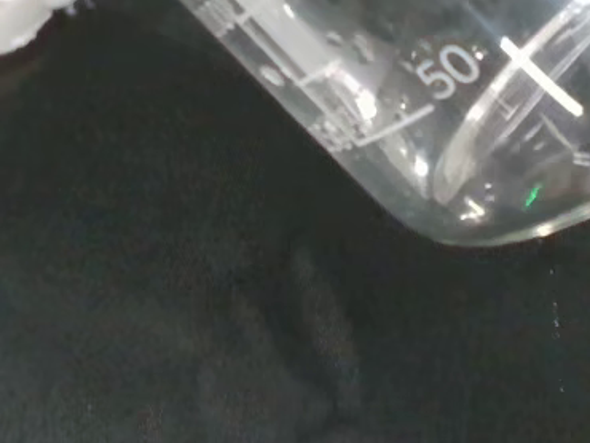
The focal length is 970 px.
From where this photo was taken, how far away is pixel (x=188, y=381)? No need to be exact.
25 centimeters.

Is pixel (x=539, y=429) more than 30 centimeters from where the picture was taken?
no

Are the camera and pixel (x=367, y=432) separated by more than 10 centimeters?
yes

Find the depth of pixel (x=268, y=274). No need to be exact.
Its depth is about 25 centimeters.

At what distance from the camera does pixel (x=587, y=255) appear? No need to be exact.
Pixel (x=587, y=255) sits about 25 centimeters away.

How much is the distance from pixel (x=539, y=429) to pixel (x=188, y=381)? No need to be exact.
Just about 9 centimeters.

